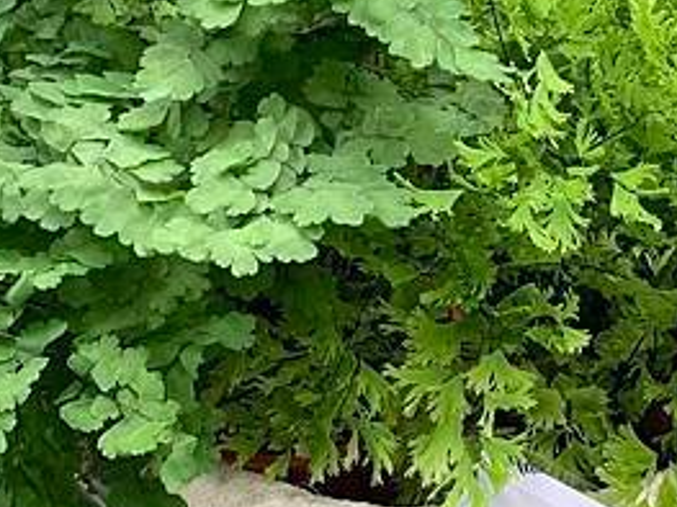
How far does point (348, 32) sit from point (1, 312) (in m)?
0.24

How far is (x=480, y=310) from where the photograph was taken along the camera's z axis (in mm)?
857

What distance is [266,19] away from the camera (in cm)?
78

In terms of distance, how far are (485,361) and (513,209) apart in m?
0.09

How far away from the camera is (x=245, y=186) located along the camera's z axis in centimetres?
74

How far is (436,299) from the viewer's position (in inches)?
32.8

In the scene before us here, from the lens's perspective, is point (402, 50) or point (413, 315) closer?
point (402, 50)

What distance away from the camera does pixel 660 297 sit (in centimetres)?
85

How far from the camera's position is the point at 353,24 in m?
0.78

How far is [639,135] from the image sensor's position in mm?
800

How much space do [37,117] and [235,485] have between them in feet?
0.83

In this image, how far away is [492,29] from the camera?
820mm

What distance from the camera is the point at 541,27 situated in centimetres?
81

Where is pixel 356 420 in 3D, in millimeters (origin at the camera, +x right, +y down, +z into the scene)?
(11, 98, 880)

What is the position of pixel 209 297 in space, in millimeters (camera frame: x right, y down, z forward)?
(-69, 23, 823)

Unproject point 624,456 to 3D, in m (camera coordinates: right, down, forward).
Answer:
(0.16, 0.12, 0.84)

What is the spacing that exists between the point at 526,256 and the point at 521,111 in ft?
0.32

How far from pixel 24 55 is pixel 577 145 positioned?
13.3 inches

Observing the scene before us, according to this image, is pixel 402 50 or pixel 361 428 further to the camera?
pixel 361 428

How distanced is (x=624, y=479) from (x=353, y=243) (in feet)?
0.67
